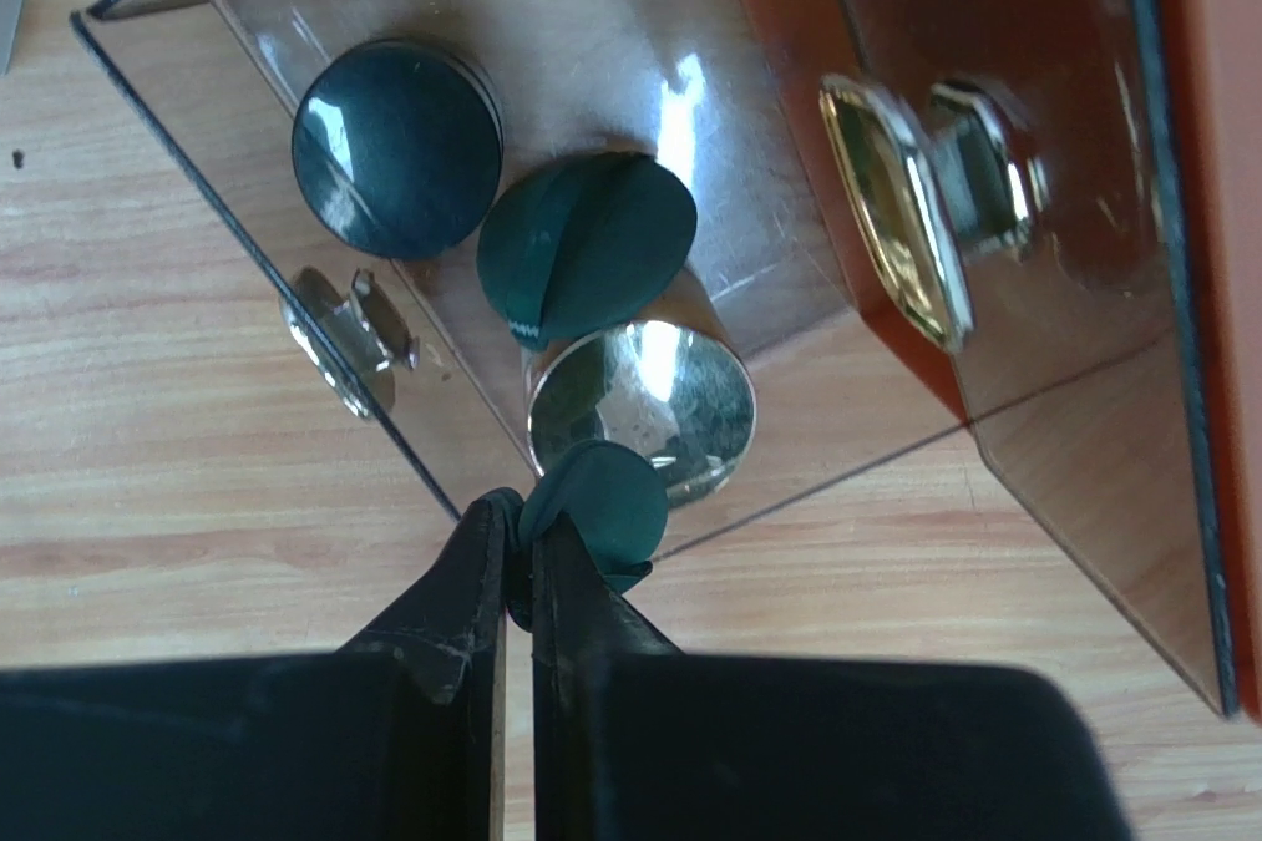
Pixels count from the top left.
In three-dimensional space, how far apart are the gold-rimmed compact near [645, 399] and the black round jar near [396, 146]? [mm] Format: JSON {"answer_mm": 78}
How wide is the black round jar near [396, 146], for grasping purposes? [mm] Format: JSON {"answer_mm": 45}
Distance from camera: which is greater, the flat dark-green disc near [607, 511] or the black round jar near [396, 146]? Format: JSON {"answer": "black round jar"}
